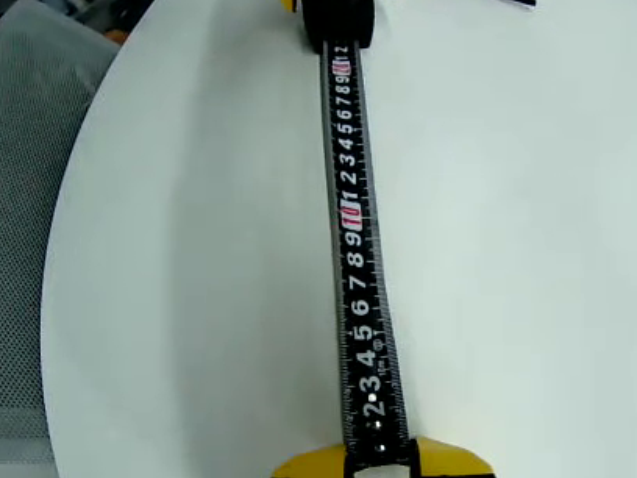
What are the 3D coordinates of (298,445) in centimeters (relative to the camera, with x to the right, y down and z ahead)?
(-1.2, 8.5, 11.9)

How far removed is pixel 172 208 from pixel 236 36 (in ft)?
0.525

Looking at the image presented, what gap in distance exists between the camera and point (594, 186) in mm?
128

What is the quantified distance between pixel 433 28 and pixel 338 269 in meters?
0.188

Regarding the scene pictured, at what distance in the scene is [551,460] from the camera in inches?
3.55

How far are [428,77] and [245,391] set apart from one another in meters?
0.193

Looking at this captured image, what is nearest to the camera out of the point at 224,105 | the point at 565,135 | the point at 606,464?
the point at 606,464

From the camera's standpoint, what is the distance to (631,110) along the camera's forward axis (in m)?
0.140

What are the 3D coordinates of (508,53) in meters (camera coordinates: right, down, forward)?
(0.118, -0.133, 0.172)

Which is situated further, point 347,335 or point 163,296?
point 163,296

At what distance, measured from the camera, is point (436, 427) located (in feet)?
0.360

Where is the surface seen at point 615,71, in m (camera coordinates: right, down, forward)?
(0.217, -0.150, 0.154)

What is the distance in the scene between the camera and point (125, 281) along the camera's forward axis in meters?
0.169

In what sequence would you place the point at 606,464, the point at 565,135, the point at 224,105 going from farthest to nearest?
the point at 224,105
the point at 565,135
the point at 606,464

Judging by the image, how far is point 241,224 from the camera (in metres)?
0.162

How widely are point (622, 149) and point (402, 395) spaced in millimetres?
194

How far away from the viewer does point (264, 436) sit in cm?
12.3

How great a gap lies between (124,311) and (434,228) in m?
0.171

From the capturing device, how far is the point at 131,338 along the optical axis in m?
0.156

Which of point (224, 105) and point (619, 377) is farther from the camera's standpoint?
point (224, 105)

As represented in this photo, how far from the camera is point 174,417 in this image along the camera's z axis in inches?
5.33

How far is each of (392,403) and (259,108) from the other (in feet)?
0.570

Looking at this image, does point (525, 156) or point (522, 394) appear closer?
point (522, 394)
